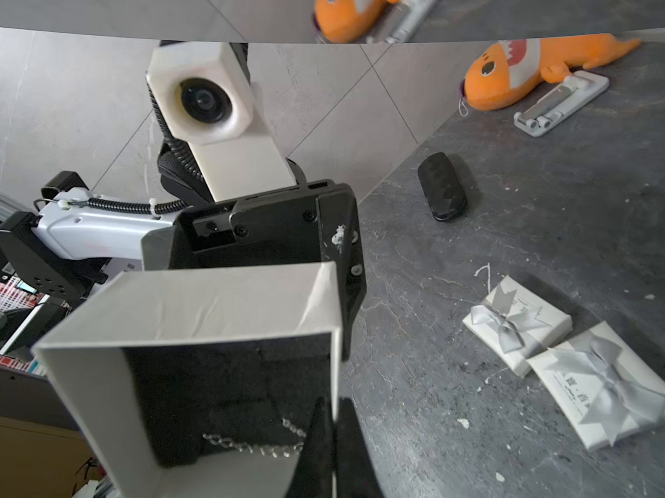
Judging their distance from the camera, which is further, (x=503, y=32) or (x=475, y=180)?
(x=503, y=32)

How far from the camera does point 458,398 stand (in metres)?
0.270

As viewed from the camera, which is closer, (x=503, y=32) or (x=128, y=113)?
(x=503, y=32)

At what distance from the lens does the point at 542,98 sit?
0.997 feet

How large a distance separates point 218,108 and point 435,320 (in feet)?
0.896

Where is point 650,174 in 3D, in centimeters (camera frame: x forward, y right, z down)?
(23.0, 26.7, -5.8)

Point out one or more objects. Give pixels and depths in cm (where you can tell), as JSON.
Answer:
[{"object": "necklace", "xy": [251, 448]}, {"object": "black case", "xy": [442, 187], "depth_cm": 34.4}]

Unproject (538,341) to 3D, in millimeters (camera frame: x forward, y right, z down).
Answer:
(244, 182, 77)

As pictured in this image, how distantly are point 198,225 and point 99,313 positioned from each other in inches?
2.41

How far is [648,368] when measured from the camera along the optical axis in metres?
0.200

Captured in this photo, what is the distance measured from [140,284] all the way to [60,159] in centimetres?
67.0

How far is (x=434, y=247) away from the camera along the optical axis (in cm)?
32.8

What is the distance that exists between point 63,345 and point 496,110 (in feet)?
1.343

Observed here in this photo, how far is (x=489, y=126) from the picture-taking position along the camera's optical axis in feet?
1.085

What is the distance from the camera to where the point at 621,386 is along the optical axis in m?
0.205

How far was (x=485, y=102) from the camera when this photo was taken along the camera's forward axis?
33.3 cm

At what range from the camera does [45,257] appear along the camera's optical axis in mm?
245
